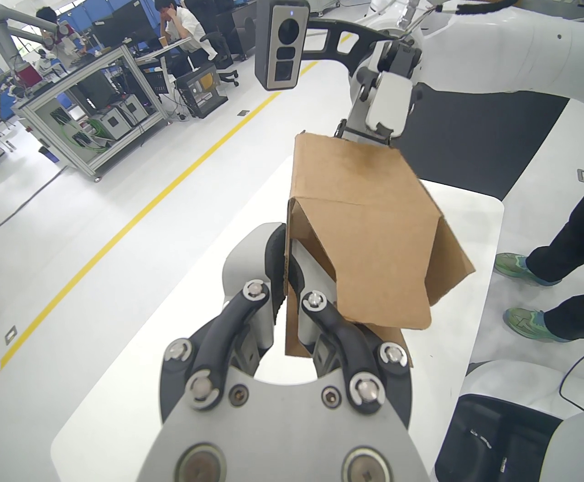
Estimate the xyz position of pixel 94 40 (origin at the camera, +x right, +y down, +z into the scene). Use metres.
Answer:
(-2.245, -2.397, 2.261)

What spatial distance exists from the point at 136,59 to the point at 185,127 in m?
0.82

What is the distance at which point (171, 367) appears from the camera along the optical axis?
0.07 metres

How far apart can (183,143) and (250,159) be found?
99.2 centimetres

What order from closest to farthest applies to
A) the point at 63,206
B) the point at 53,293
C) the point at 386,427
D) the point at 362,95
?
the point at 386,427
the point at 362,95
the point at 53,293
the point at 63,206

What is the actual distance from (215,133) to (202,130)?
0.24m

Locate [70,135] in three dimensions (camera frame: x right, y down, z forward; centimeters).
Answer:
(-219.4, -110.9, 206.5)

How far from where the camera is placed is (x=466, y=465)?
1.702 ft

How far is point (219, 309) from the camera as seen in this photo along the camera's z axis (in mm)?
489

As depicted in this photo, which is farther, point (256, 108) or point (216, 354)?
point (256, 108)

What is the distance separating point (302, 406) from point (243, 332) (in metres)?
0.03

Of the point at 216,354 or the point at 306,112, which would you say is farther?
the point at 306,112

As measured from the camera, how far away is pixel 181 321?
0.49 m

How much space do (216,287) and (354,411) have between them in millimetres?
498

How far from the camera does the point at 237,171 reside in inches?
73.93

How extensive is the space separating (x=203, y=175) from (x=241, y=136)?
0.60m

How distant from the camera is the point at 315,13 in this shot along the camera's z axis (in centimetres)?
432.7

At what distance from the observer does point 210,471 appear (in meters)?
0.05

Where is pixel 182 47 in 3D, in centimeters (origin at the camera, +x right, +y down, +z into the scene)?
(-123.1, -236.3, 247.1)

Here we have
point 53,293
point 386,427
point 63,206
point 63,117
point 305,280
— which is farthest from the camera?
point 63,206

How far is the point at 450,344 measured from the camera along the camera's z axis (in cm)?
35.0

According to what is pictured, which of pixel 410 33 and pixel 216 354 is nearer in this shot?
pixel 216 354

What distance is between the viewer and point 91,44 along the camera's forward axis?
2.16 m
